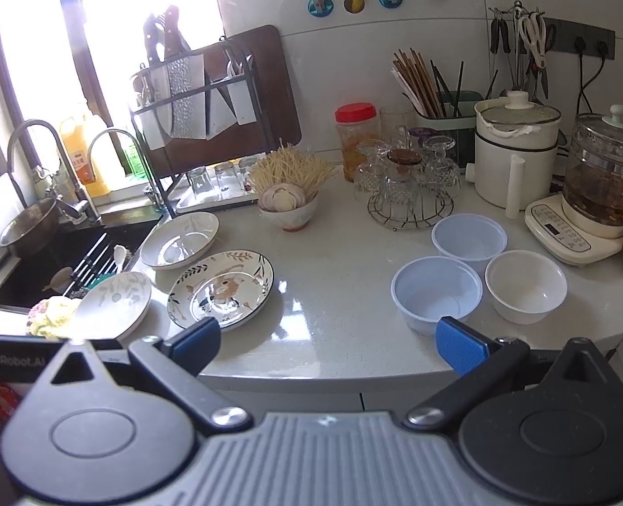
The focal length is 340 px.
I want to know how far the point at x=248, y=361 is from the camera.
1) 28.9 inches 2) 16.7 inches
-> 2
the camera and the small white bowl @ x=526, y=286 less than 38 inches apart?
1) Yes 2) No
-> 1
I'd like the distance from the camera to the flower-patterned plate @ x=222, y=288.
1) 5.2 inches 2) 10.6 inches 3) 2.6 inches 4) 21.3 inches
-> 4
